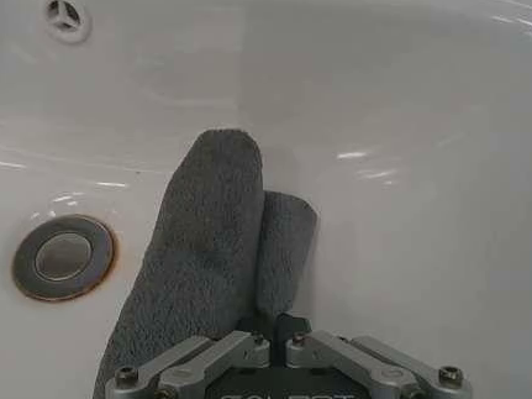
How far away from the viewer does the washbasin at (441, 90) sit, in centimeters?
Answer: roughly 22.7 cm
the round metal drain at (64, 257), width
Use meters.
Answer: roughly 0.060 m
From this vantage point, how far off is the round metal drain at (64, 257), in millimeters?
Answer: roughly 284 mm
